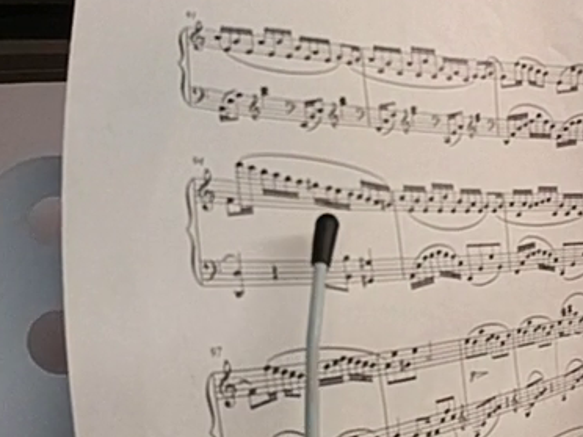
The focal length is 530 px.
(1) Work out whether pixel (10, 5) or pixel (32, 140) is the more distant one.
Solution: Pixel (10, 5).
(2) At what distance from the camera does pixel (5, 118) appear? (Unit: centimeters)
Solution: 52.2 centimetres.
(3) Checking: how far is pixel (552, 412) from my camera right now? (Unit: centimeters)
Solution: 17.0 centimetres.
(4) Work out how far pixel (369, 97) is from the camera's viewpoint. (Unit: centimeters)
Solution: 17.2 centimetres.
